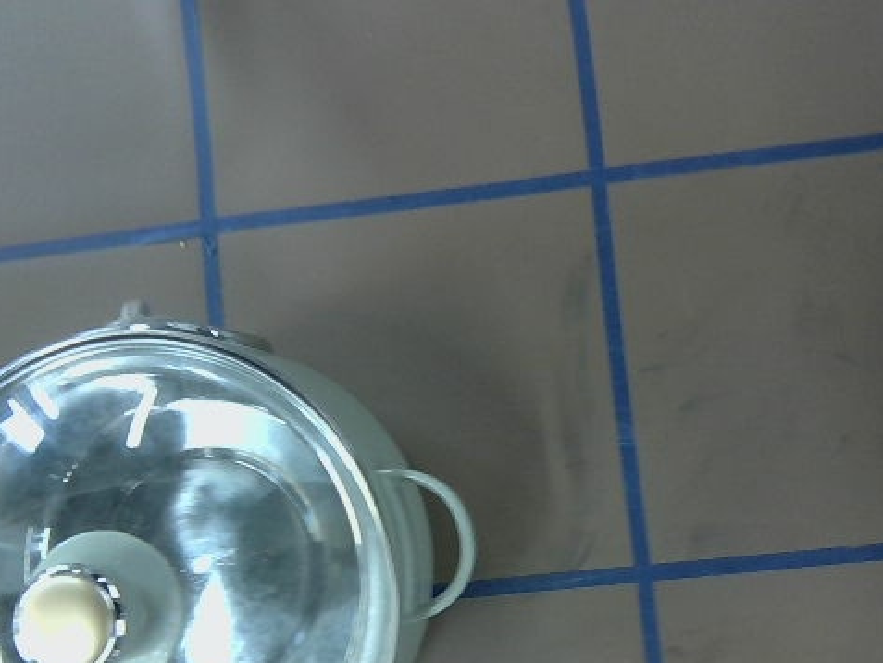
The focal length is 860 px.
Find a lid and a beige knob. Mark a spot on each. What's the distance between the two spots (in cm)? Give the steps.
Lid: at (147, 584), depth ~ 34.9 cm
Beige knob: at (63, 621), depth ~ 31.8 cm
Difference in the image plane ~ 2.2 cm
Depth difference = 34.9 - 31.8 = 3.1 cm
Straight-line distance = sqrt(difference in the image plane**2 + depth difference**2) = sqrt(2.2**2 + 3.1**2) = 3.8 cm
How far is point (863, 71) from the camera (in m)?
0.50
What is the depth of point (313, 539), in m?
0.42
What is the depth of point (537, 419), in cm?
50.9
